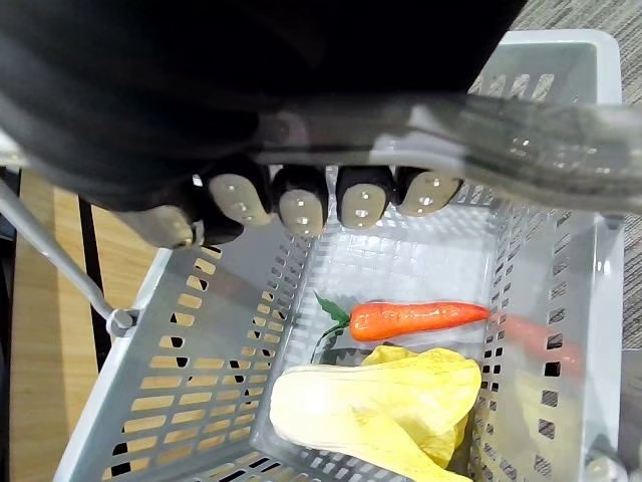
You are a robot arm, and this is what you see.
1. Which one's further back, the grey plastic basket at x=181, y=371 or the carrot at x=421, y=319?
the carrot
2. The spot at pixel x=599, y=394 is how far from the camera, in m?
0.115 metres
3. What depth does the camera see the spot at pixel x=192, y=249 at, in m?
0.225 metres
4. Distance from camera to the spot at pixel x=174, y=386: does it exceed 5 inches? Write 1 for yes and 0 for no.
1
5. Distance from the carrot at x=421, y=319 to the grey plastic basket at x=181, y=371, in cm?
22.0 centimetres
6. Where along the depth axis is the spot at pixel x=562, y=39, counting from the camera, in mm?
181 millimetres
